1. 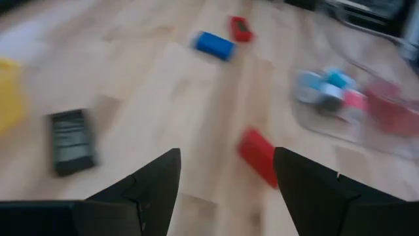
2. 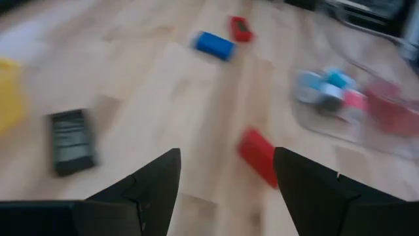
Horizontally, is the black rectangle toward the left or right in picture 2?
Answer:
Left
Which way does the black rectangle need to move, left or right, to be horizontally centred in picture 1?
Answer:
Right
